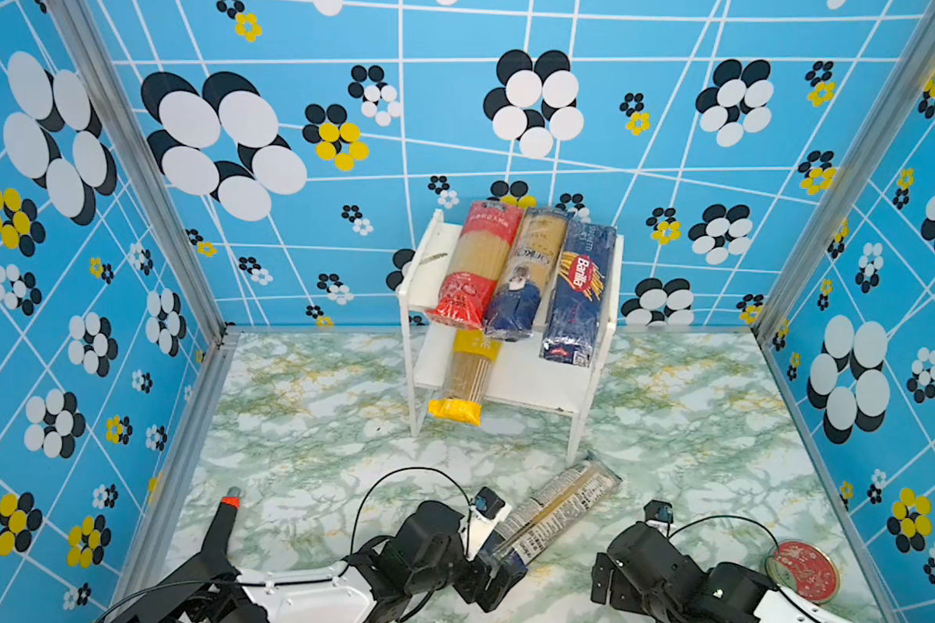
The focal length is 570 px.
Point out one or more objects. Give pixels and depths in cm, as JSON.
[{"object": "red spaghetti bag", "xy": [464, 298], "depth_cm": 74.1}, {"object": "blue Barilla pasta box", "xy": [584, 264], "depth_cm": 78.9}, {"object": "blue clear spaghetti bag", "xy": [530, 261], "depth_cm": 80.8}, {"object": "yellow pasta bag", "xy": [476, 355], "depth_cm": 92.5}, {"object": "white two-tier shelf", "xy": [514, 379], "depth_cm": 92.4}]
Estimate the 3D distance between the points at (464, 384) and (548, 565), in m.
0.317
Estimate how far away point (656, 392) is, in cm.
112.0
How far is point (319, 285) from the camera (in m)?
1.188
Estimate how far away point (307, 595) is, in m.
0.545
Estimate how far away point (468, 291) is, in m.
0.748
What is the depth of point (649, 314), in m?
1.249
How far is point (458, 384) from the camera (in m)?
0.877
